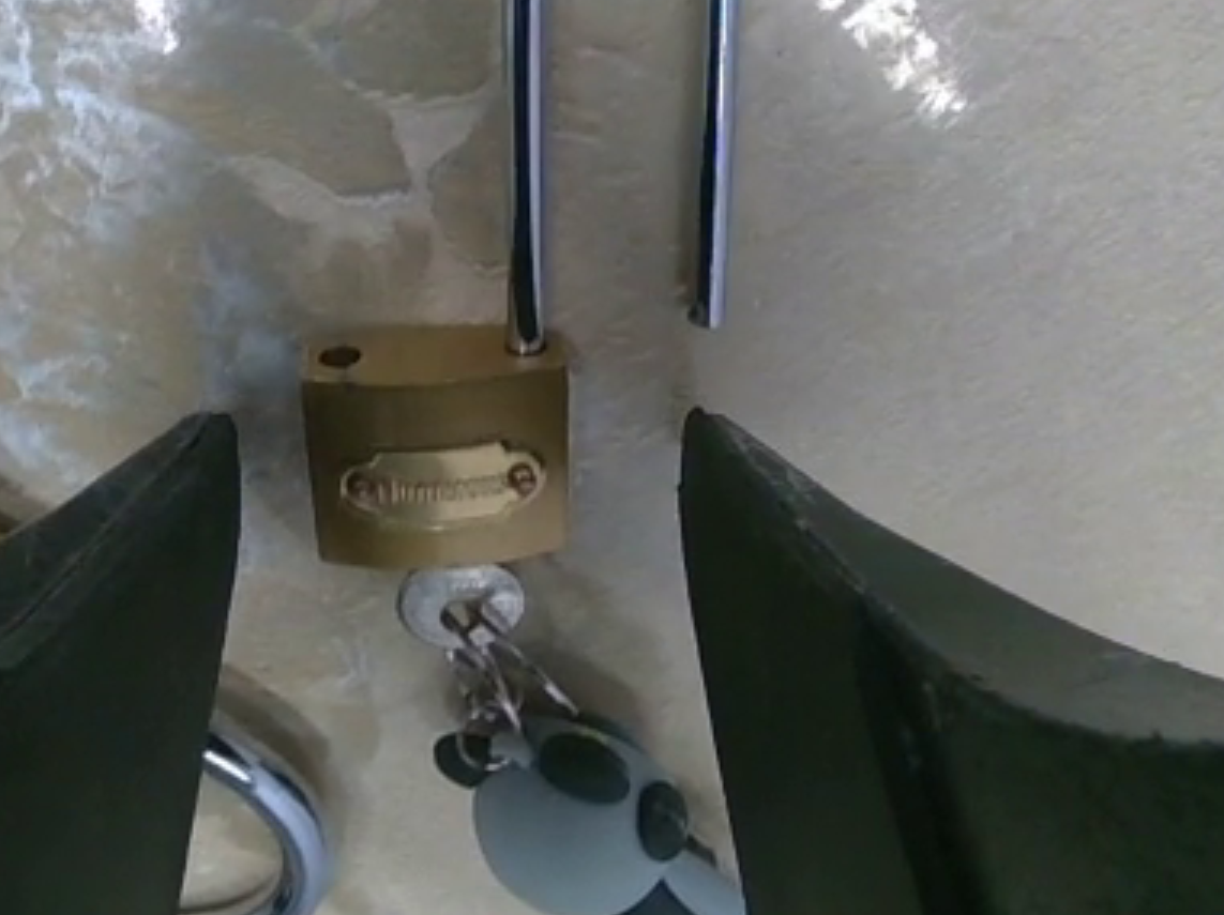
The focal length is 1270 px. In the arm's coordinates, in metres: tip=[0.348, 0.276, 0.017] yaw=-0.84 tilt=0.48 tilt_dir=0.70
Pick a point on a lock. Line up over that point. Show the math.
Lock: pixel (438, 428)
Spot straight below the gripper: (456, 441)
Gap right in the image ≈ -0.002 m
Gap up in the image ≈ 0.006 m
Image right, in the arm's axes = (cos(yaw), sin(yaw)) = (cos(-0.84), sin(-0.84)) = (0.667, -0.745)
Image up, in the arm's axes = (-sin(yaw), cos(yaw)) = (0.745, 0.667)
Move = gap right * image right + gap up * image up = -0.002 * (0.667, -0.745) + 0.006 * (0.745, 0.667) = (0.003, 0.005) m
Goal = tip + move = (0.348, 0.276) + (0.003, 0.005) = (0.351, 0.281) m
Length of the move = sqrt(0.003^2 + 0.005^2) = 0.006 m
Already lined up (within 0.02 m)? 0.006 < 0.02, so yes
